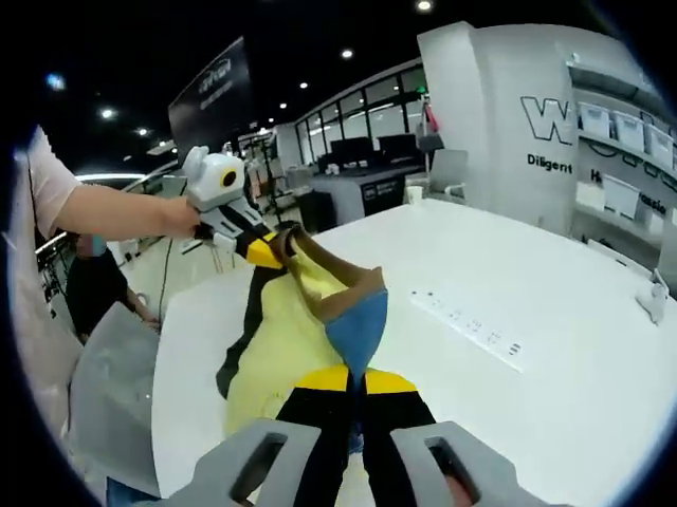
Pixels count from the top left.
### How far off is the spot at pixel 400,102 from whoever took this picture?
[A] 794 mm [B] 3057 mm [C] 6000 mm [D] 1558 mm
[B] 3057 mm

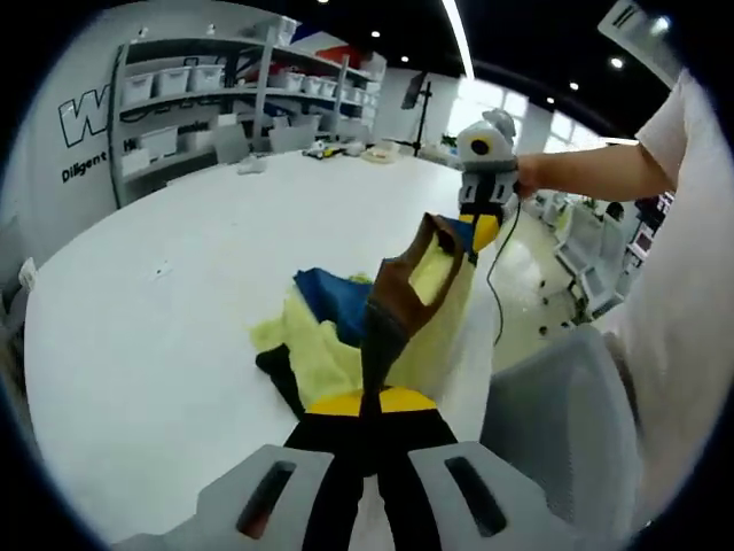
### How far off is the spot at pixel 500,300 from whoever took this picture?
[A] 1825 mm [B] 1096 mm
[A] 1825 mm

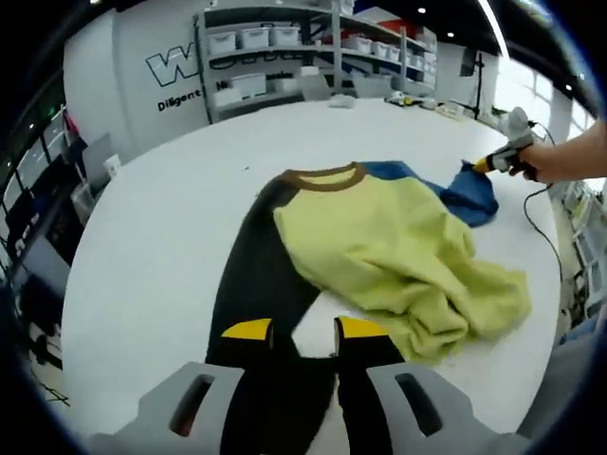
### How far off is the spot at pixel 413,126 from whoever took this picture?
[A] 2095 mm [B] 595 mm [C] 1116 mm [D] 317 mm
[B] 595 mm

